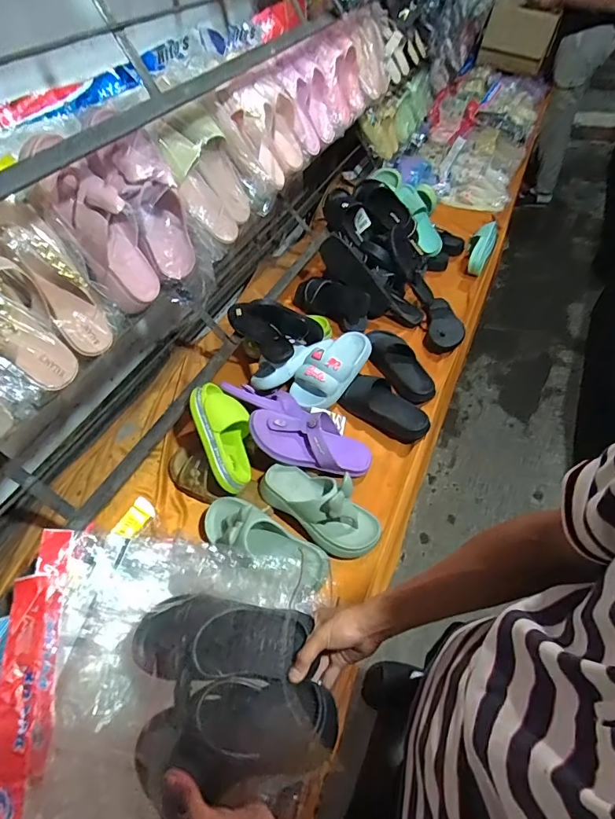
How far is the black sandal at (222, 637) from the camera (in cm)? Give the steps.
Edge pixels: (134, 632), (311, 632)
True span ≈ 22.5 cm
Span in the image = 311 - 134 = 177 px
Focal length ≈ 440 px
Distance from the camera = focal length × true span / span in the image = 440 × 22.5 / 177 = 55.9 cm
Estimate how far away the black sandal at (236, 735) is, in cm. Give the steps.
Edge pixels: (136, 743), (336, 740)
True span ≈ 22.5 cm
Span in the image = √((336 - 136)² + (743 - 740)²) = 200 px
Distance from the camera = focal length × true span / span in the image = 440 × 22.5 / 200 = 49.5 cm
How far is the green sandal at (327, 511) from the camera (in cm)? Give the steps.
Edge pixels: (273, 464), (374, 548)
True span ≈ 24.4 cm
Span in the image = √((374 - 273)² + (548 - 464)²) = 131 px
Distance from the camera = focal length × true span / span in the image = 440 × 24.4 / 131 = 82.0 cm
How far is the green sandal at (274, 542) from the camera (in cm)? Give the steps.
Edge pixels: (205, 512), (329, 569)
True span ≈ 23.8 cm
Span in the image = √((329 - 205)² + (569 - 512)²) = 136 px
Distance from the camera = focal length × true span / span in the image = 440 × 23.8 / 136 = 77.0 cm
